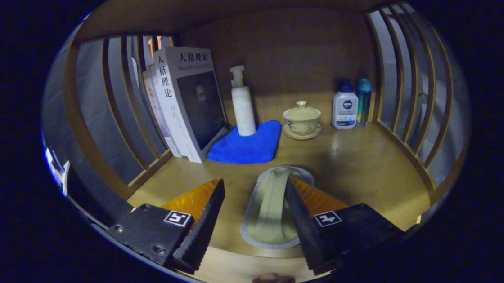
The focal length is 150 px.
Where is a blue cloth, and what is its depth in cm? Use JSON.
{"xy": [238, 149], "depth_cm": 27.4}
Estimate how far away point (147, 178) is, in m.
0.219
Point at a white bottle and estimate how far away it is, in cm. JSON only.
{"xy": [344, 103], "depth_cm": 28.7}
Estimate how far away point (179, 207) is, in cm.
7.7
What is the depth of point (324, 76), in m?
0.300
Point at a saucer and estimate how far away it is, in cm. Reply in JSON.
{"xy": [302, 137], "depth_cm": 29.7}
